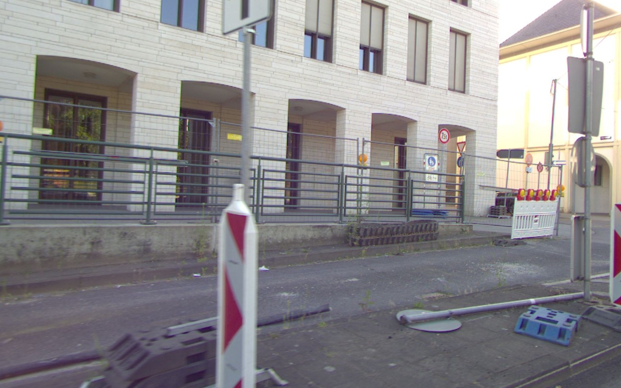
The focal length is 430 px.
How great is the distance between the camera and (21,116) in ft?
32.6

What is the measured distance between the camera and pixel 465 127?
19571 millimetres

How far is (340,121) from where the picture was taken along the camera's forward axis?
15.6 meters

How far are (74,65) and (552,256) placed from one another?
12.8m

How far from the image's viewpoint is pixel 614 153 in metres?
26.7

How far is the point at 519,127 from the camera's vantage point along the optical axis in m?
31.8

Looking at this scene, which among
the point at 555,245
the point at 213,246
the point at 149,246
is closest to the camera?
the point at 149,246

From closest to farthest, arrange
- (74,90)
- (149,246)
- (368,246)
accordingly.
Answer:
(149,246) → (368,246) → (74,90)

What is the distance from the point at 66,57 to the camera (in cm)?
1074

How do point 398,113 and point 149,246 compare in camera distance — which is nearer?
point 149,246

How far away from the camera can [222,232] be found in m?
7.47

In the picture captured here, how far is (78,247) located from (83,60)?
6885 mm

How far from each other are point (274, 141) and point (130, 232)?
778cm

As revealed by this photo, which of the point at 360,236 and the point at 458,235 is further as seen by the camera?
the point at 458,235

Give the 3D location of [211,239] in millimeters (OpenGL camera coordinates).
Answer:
(-1713, -751, -7333)

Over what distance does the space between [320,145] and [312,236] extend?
10.1 m

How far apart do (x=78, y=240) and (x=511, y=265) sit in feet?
23.3

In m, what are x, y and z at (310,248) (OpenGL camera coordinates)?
(-0.02, -0.96, -8.01)

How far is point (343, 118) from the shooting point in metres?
15.4

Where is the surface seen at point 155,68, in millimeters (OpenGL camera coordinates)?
(-4329, 3367, -11707)

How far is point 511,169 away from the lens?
32.3 m

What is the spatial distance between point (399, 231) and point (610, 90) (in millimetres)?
24820

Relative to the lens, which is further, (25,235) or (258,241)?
(258,241)
